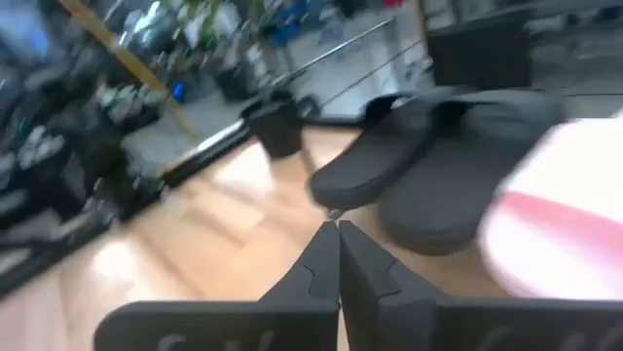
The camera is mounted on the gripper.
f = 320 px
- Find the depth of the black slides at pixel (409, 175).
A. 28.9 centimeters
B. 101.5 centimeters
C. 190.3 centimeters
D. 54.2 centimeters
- A.
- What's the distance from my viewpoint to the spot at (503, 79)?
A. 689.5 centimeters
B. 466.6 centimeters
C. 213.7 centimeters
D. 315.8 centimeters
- C.
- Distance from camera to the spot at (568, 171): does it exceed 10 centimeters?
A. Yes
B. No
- A.
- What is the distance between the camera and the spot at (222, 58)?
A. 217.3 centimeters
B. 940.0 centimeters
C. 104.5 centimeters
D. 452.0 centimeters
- D.
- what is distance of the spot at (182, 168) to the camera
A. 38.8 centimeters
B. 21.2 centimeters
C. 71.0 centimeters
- C.
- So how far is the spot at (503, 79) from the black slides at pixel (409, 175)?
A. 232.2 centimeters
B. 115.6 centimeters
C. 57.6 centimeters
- A.
